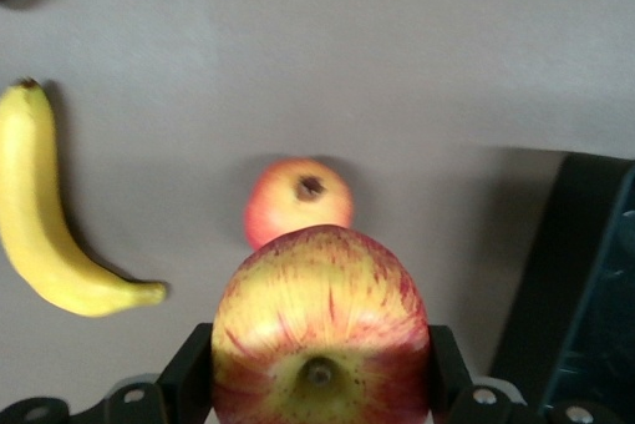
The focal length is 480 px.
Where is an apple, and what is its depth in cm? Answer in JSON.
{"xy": [319, 344], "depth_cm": 13.0}
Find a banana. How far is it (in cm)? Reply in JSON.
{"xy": [42, 251], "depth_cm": 35.3}
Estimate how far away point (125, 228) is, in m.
0.39
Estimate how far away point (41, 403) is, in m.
0.11
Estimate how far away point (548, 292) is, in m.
0.35
